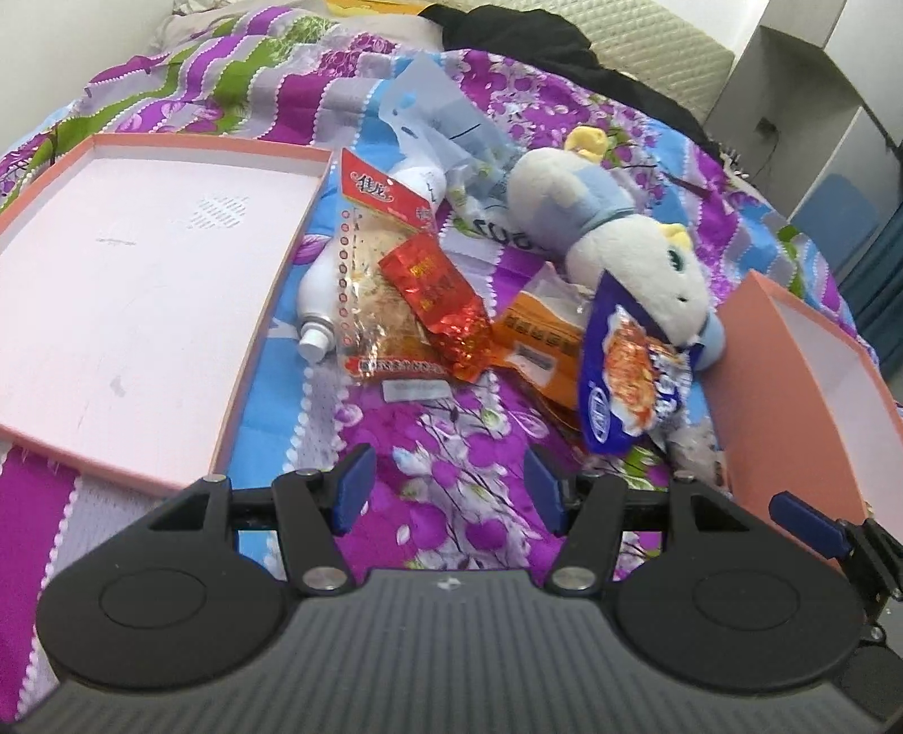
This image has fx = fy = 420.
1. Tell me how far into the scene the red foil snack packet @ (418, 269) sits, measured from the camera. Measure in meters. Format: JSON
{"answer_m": 0.269}
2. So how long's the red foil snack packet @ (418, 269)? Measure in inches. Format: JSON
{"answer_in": 4.0}
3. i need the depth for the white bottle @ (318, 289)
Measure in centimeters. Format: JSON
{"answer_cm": 24.3}
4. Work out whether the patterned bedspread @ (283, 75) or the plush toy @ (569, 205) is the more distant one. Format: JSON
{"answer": "patterned bedspread"}
